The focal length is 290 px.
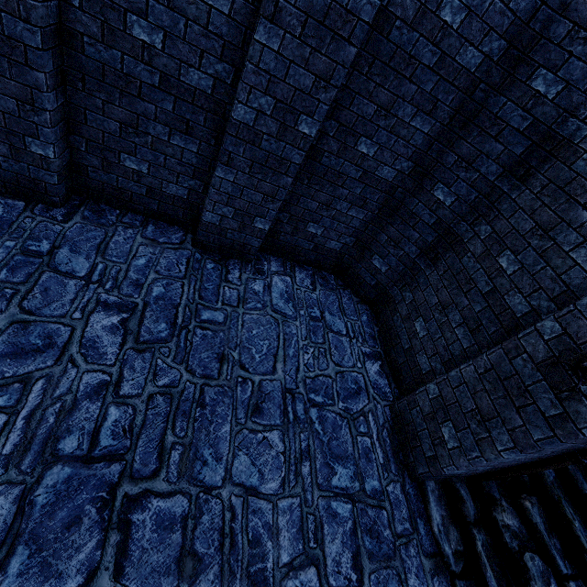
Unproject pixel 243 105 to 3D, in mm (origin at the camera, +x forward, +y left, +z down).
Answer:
(3260, 555, -2083)

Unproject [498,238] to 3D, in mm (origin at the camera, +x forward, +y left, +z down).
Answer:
(3801, -2655, -719)

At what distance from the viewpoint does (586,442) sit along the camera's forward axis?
2.63 meters

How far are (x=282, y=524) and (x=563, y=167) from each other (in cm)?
488

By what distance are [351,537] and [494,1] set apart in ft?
19.0

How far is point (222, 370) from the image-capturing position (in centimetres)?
362

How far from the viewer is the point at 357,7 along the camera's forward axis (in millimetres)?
2725

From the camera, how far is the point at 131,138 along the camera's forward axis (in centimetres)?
378

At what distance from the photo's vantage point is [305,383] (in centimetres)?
403

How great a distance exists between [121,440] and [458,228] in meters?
4.94

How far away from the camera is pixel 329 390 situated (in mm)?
4141

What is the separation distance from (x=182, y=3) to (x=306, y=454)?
493 cm

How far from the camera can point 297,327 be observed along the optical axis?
4.61m

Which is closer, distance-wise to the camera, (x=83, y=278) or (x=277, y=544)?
(x=277, y=544)

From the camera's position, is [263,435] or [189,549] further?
[263,435]

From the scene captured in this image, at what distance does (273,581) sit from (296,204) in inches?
177

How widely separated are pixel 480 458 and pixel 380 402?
4.83 ft

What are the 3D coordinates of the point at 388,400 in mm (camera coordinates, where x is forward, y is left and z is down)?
(4504, -1457, 1640)

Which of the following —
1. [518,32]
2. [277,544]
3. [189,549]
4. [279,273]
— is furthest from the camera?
[279,273]

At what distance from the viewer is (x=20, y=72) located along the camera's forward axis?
2.91m

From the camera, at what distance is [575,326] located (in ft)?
8.66

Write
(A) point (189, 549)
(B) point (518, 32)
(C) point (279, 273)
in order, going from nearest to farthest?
(A) point (189, 549) < (B) point (518, 32) < (C) point (279, 273)
